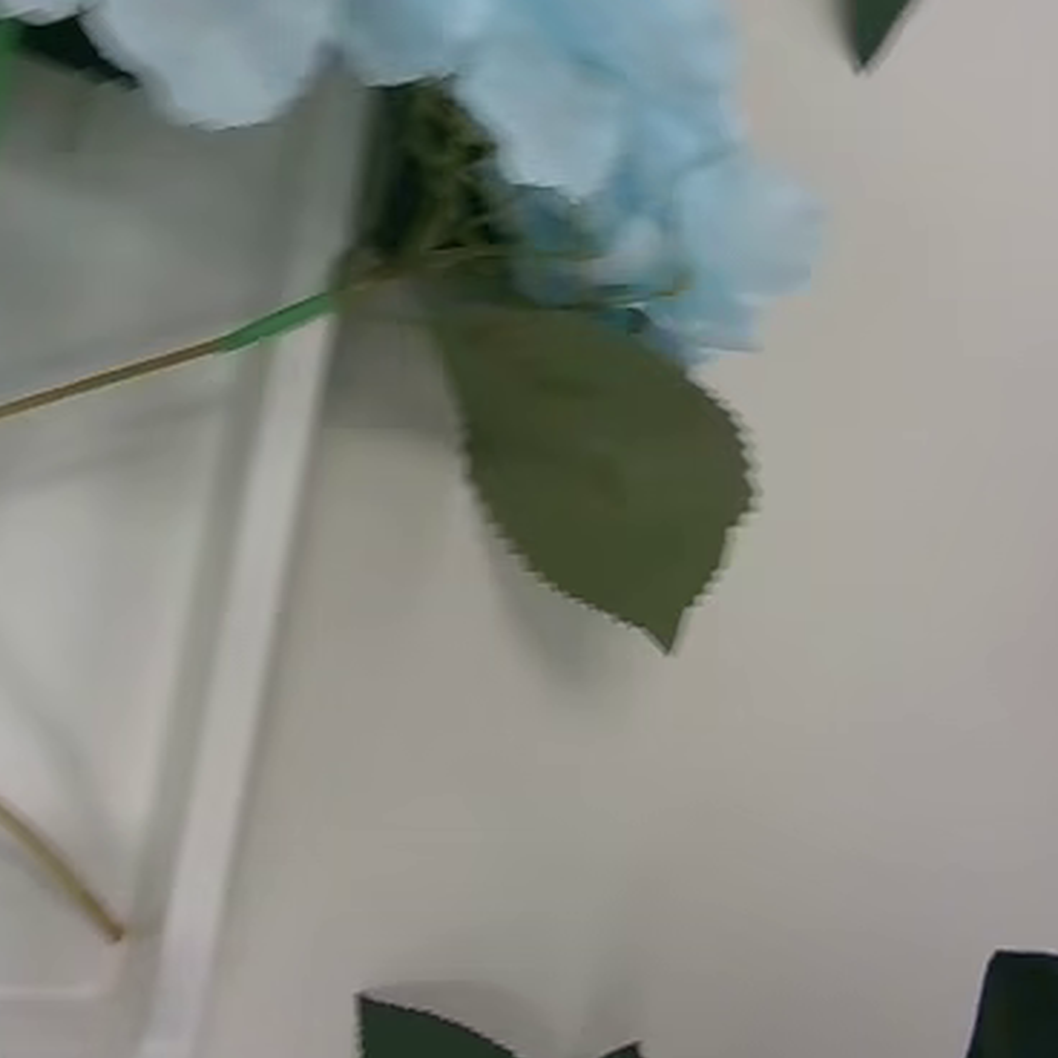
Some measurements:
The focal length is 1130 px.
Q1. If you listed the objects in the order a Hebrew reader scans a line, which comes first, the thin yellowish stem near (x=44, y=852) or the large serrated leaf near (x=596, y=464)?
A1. The large serrated leaf.

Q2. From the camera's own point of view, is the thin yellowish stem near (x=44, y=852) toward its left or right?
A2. Left.

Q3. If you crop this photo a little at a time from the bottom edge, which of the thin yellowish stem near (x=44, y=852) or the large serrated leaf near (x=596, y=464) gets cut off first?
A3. The thin yellowish stem.

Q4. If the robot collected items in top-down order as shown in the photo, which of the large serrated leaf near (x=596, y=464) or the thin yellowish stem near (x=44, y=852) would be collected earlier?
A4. The large serrated leaf.

